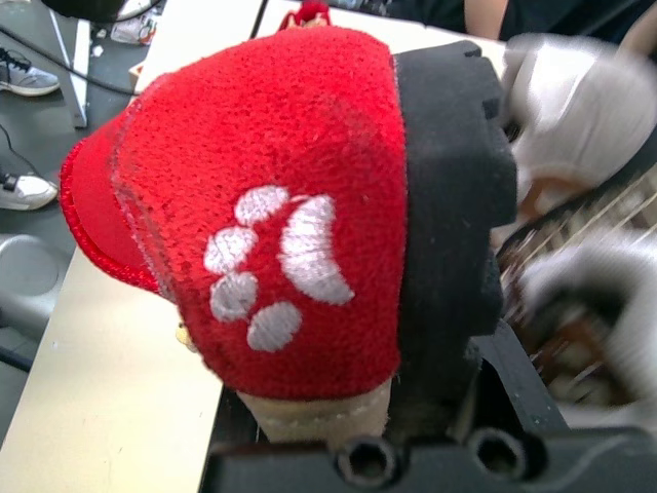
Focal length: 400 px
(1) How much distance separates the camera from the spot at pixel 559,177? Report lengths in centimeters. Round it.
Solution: 16 centimeters
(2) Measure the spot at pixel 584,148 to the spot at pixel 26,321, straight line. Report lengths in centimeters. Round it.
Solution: 48 centimeters
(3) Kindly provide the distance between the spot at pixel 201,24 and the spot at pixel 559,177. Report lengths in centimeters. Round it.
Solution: 51 centimeters
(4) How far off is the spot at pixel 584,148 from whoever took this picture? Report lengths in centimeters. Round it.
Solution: 15 centimeters
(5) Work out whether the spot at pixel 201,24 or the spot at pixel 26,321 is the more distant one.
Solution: the spot at pixel 201,24
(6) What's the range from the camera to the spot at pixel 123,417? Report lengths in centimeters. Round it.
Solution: 23 centimeters
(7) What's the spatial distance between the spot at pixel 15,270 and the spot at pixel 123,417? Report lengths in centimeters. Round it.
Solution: 26 centimeters
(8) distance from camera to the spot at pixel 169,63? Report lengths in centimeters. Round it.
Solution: 45 centimeters
